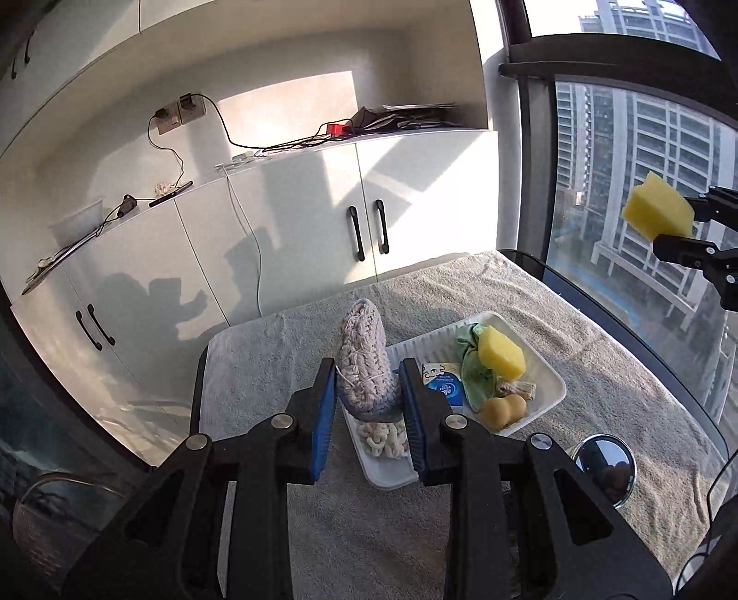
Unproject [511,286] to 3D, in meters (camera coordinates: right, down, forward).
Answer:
(0.292, -0.017, 0.519)

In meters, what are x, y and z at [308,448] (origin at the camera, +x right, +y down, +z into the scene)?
(-0.016, 0.042, 0.069)

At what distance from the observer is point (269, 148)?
68.6 centimetres

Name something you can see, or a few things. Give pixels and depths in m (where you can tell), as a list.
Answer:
- white knotted cord (383, 438)
- white tray (551, 385): 0.310 m
- steel-lidded mug (604, 466)
- grey towel (599, 369): 0.319 m
- tan soft toy (502, 408): 0.285 m
- green cloth (475, 374): 0.347 m

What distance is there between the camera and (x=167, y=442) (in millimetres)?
772

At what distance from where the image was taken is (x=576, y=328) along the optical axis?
39.8cm

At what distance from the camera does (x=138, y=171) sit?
659 mm

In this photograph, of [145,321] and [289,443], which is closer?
[289,443]

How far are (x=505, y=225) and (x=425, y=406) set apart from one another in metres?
0.803

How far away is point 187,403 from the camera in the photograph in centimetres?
70.6

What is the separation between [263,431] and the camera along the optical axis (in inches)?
2.79

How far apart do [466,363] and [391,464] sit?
16.2cm

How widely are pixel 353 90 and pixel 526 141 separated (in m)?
0.583

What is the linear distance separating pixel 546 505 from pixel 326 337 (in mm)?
463

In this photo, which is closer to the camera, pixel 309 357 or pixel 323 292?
pixel 309 357

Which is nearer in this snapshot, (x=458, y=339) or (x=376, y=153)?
(x=458, y=339)

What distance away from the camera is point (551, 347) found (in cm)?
38.2

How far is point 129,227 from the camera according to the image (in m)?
0.430
